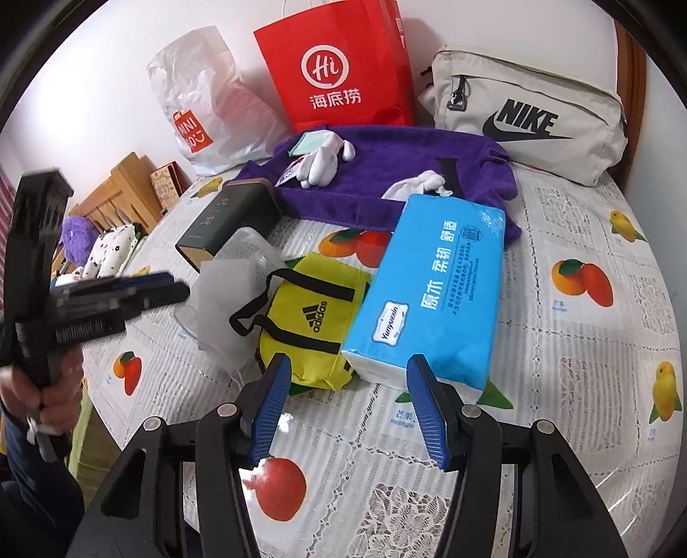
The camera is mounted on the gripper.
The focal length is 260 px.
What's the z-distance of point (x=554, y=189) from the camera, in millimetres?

Roughly 265 millimetres.

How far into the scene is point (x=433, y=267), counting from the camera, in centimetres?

It's roughly 16.7 centimetres from the lens.

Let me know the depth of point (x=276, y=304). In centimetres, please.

Close to 20.3 centimetres.

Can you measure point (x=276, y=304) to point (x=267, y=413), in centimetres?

Somewhere around 12.9 centimetres.

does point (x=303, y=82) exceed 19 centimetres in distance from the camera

Yes

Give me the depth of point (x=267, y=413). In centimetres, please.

8.2 centimetres or so.

